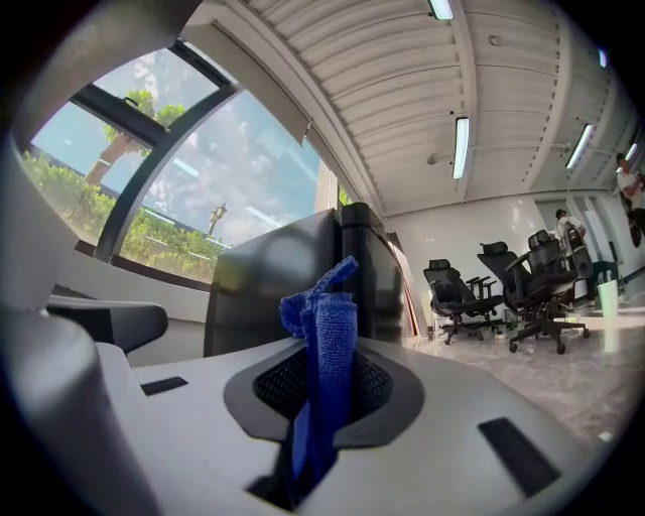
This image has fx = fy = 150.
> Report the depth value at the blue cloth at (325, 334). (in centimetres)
7.4 cm.
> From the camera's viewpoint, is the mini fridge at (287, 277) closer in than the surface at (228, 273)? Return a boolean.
True
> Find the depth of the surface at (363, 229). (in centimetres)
14.7 cm.
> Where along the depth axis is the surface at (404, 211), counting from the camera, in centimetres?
326.2 cm.
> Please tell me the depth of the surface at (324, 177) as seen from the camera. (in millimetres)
2052 mm.
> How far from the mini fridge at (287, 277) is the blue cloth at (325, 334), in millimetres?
114 mm.
